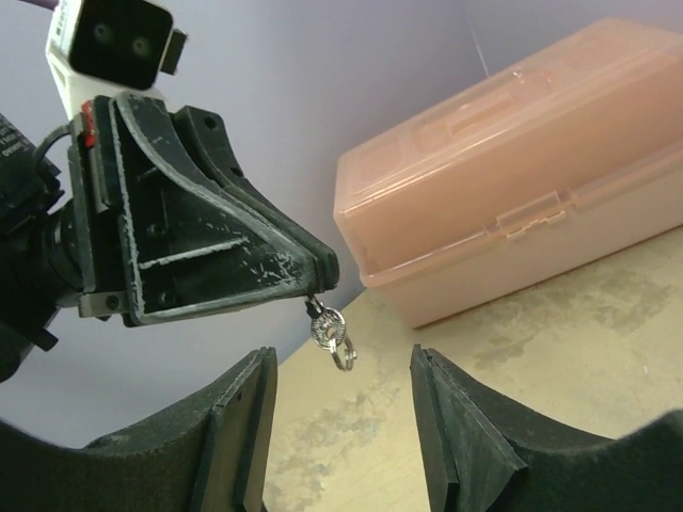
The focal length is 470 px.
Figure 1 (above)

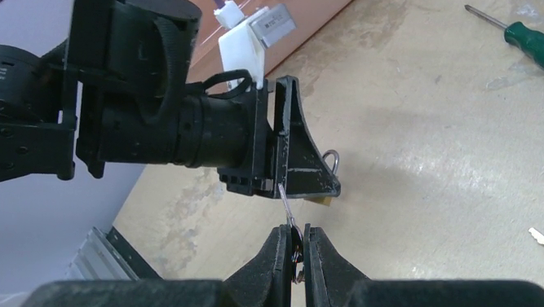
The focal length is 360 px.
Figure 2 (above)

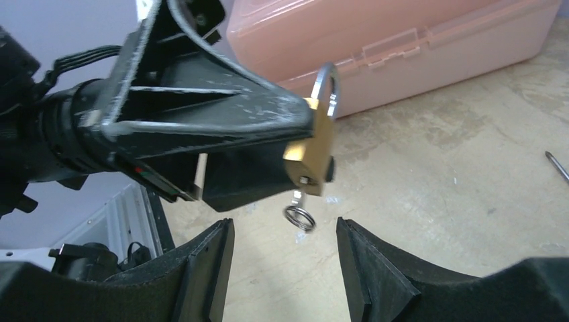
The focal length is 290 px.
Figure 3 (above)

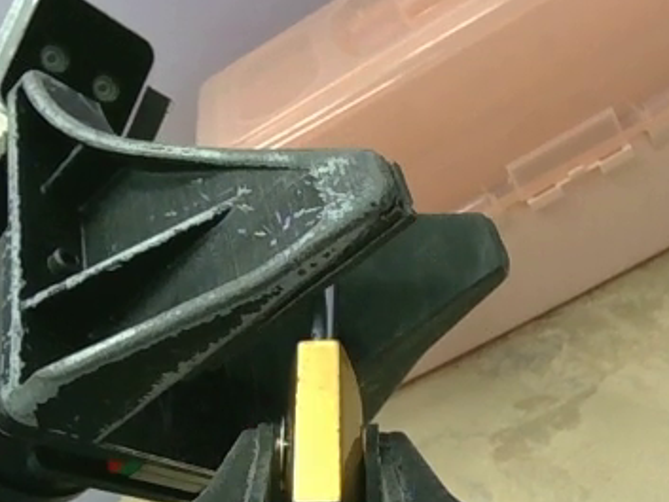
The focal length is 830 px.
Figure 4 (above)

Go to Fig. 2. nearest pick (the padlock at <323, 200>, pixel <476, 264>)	pixel <476, 264>
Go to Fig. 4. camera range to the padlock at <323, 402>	124 millimetres
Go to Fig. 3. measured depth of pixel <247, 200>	167 millimetres
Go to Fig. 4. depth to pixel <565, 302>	556 millimetres
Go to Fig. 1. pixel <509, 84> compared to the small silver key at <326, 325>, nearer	the small silver key at <326, 325>
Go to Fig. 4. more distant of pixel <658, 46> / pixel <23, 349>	pixel <658, 46>
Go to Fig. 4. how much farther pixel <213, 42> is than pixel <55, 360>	524 millimetres
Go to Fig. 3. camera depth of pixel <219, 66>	141 millimetres
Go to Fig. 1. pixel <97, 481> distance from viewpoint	46 millimetres
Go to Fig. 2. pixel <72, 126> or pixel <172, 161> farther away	pixel <172, 161>
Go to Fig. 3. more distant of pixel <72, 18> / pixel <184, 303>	pixel <72, 18>
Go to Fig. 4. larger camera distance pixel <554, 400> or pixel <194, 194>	pixel <554, 400>
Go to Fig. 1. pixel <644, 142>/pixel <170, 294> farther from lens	pixel <644, 142>
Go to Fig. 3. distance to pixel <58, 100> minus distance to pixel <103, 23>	-294 millimetres
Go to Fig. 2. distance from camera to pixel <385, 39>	450 millimetres
